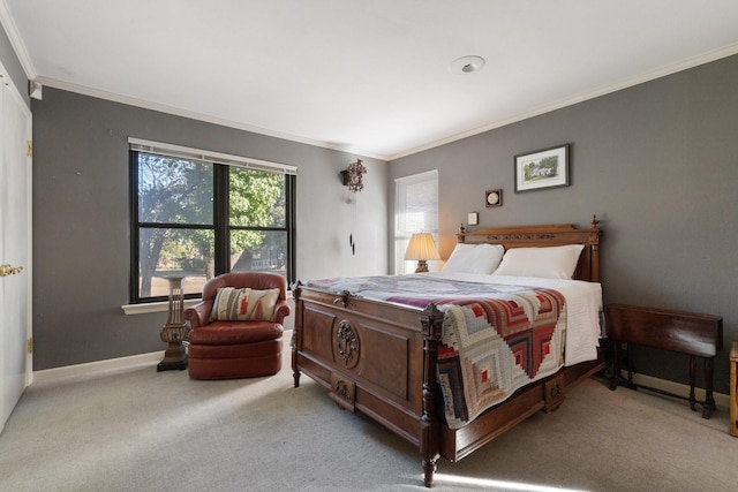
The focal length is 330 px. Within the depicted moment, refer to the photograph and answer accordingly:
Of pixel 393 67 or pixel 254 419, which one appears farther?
pixel 393 67

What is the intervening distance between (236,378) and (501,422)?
2.15 m

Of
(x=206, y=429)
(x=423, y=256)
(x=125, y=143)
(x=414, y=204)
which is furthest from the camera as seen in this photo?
(x=414, y=204)

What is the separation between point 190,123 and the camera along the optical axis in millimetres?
3562

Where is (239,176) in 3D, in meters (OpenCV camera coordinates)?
(-1.53, -0.81, 3.92)

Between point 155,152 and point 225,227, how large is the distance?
100cm

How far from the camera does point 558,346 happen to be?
2.09 m

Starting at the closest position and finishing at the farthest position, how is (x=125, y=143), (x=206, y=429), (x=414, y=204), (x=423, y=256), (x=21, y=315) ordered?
1. (x=206, y=429)
2. (x=21, y=315)
3. (x=125, y=143)
4. (x=423, y=256)
5. (x=414, y=204)

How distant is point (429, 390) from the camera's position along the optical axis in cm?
154

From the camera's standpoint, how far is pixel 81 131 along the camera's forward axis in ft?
9.86

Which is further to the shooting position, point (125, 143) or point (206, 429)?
point (125, 143)

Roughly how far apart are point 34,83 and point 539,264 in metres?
4.52

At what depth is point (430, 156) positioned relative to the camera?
15.1ft

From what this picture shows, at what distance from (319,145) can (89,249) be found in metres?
2.78

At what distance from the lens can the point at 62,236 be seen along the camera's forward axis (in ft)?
9.57

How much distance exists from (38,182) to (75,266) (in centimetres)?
76

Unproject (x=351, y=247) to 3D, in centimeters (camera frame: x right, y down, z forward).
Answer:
(-26, 2, 483)

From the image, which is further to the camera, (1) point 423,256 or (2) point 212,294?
(1) point 423,256

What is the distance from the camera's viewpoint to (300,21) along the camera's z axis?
2.10m

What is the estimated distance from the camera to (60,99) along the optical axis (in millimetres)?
2910

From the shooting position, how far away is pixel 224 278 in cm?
340

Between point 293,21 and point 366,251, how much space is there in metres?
3.31

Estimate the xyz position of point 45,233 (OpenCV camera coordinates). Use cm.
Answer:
(-276, -11, 284)
